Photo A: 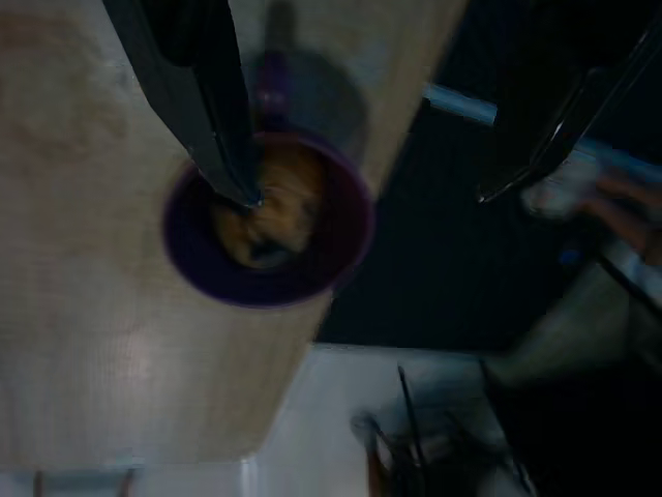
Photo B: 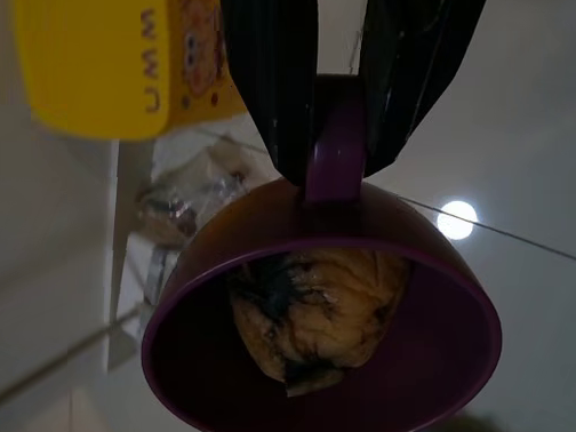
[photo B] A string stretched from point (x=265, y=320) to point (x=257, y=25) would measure 3 in.
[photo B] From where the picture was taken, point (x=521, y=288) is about 26 in away.
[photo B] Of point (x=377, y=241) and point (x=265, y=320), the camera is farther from point (x=265, y=320).
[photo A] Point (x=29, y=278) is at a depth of 10 in.
